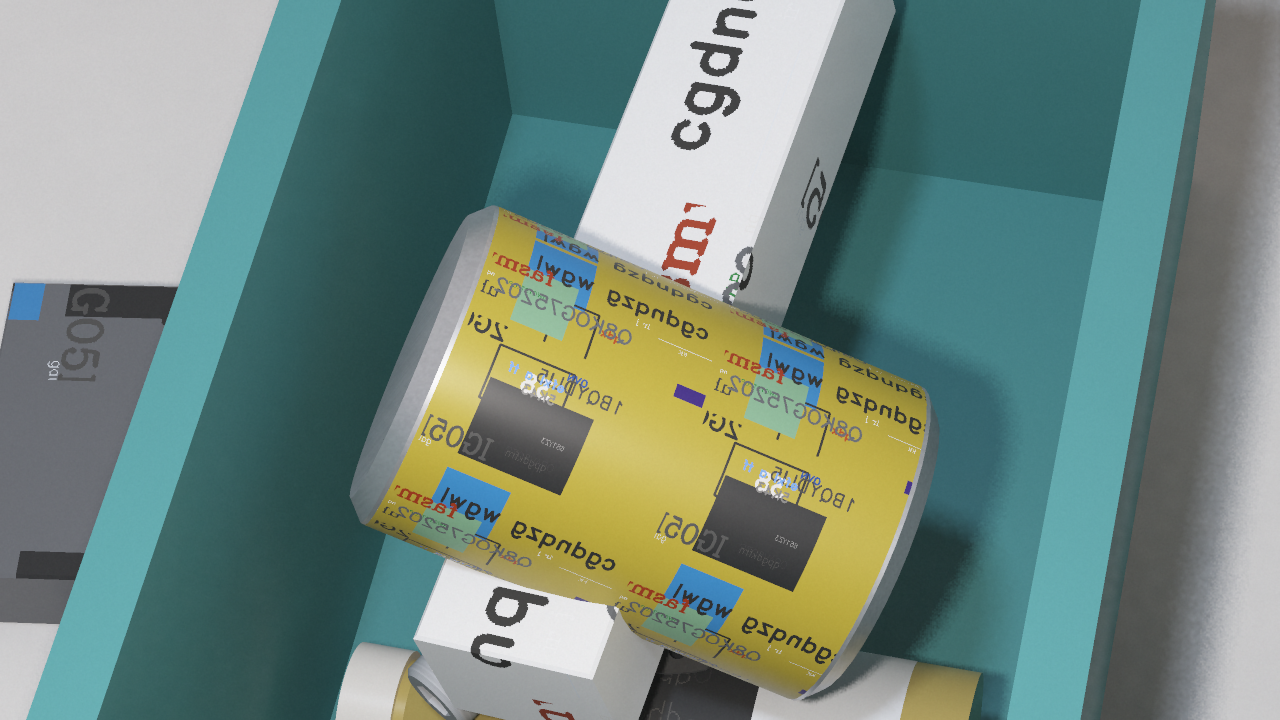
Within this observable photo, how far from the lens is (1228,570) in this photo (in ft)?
2.782

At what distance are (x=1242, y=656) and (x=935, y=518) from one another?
3.31 inches

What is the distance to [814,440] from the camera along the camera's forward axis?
0.702 metres

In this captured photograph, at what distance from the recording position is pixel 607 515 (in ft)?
2.284

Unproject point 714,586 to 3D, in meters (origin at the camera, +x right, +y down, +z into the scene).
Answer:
(0.016, 0.047, 0.702)

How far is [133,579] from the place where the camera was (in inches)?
26.43

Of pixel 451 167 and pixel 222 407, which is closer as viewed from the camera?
pixel 222 407

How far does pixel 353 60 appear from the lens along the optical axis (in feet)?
2.504

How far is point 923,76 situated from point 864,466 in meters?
0.200

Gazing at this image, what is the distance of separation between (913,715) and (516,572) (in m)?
0.105

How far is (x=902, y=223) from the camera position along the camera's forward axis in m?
0.906

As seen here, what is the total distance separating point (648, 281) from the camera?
2.349 ft

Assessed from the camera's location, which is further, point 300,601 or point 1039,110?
point 1039,110

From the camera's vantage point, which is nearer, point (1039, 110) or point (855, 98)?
point (855, 98)

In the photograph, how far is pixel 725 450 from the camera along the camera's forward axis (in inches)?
27.43

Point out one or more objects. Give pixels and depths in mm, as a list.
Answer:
- can [649, 455]: 694 mm

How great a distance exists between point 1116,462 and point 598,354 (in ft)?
0.355

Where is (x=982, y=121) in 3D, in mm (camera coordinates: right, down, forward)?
(90, -63, 887)
